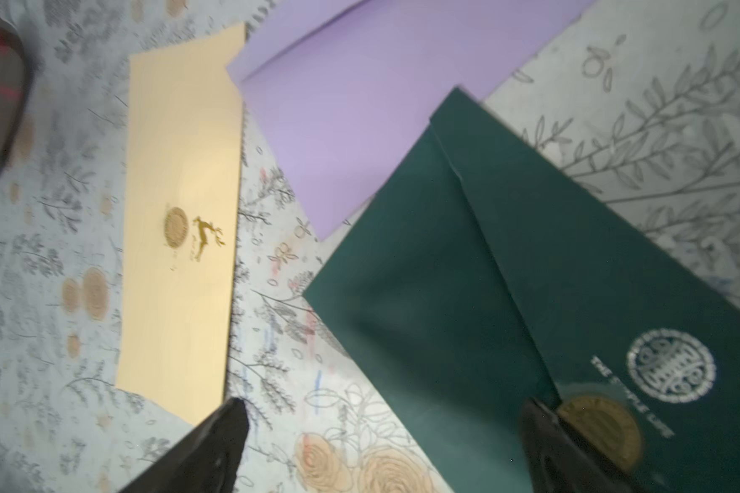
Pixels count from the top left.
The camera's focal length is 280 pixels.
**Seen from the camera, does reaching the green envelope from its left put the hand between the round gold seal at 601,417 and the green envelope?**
No

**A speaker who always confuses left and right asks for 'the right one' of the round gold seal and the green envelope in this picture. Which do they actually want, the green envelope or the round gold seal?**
The green envelope

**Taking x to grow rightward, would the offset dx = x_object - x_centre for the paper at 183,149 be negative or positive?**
Negative

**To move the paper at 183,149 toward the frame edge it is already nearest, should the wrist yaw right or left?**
Right

